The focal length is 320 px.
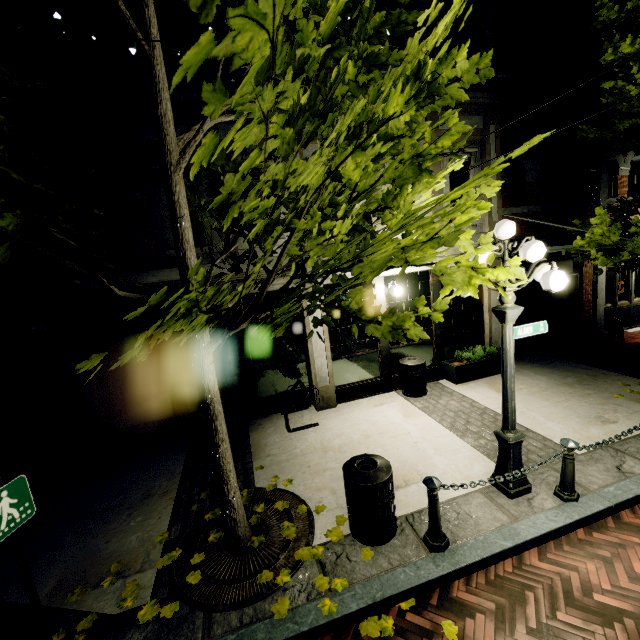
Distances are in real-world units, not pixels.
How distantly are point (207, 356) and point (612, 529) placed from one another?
5313mm

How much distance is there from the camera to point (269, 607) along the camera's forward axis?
334 centimetres

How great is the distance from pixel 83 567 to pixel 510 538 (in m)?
5.33

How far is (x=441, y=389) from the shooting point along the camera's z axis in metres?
8.05

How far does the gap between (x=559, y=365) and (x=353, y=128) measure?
369 inches

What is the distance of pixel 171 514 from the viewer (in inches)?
191

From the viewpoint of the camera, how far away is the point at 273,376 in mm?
7762

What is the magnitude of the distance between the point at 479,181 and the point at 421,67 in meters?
0.91

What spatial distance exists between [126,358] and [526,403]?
25.3 ft

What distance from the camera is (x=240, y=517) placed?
4.08 meters

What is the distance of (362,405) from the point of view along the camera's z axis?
7.70 metres

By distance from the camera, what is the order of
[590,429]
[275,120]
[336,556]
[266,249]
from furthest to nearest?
[590,429] → [336,556] → [266,249] → [275,120]

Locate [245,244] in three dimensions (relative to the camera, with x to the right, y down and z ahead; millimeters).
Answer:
(-1654, -1676, 7105)

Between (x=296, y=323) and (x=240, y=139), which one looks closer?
(x=240, y=139)

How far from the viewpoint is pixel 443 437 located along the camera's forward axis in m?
5.98

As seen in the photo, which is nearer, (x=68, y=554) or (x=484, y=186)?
(x=484, y=186)

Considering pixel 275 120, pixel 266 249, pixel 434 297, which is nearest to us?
pixel 275 120

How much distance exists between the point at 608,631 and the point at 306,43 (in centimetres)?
496

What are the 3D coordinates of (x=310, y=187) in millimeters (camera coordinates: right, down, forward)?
(-66, -919, 2219)

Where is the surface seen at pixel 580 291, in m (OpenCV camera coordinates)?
(8.19, -0.90, 10.05)

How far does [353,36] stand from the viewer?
2520 millimetres

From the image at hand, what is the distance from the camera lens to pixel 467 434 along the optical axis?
19.6ft
